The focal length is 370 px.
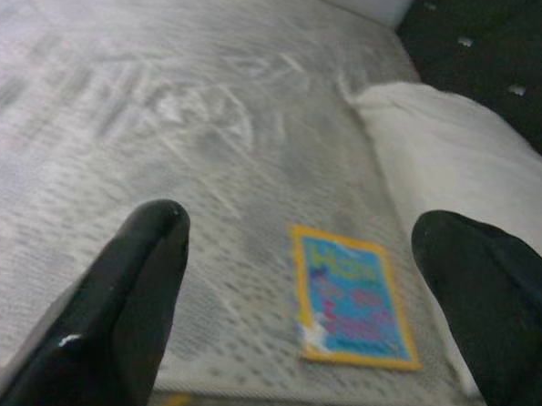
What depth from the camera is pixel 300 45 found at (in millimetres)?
1001

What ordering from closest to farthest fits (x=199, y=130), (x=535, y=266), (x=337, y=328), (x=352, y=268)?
1. (x=535, y=266)
2. (x=337, y=328)
3. (x=352, y=268)
4. (x=199, y=130)

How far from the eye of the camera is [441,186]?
0.563 m

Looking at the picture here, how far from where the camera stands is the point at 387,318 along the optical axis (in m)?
0.486

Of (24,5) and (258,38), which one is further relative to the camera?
(258,38)

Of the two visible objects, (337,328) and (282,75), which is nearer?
(337,328)

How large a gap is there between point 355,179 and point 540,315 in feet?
2.112

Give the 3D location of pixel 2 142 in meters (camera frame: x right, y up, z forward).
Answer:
(-0.326, 0.074, 0.459)

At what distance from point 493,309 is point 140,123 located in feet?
1.868

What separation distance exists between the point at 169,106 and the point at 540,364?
62.7 centimetres

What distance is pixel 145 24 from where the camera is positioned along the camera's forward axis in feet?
2.533

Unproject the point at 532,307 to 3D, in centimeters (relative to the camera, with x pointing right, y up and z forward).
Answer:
(4.5, -1.8, 6.2)

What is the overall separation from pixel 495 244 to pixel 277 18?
1.133m

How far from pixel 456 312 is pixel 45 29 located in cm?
76.8

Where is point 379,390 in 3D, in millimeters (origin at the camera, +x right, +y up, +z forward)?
(126, -216, 421)

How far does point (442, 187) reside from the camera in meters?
0.560

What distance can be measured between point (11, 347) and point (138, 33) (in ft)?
2.030

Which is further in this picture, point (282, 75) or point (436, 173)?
point (282, 75)

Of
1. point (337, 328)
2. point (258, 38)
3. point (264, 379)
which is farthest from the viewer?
point (258, 38)

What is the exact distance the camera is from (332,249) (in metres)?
0.530

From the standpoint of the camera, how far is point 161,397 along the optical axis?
13.61 inches

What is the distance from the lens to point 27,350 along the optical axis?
5.7cm

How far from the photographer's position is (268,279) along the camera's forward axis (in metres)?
0.461
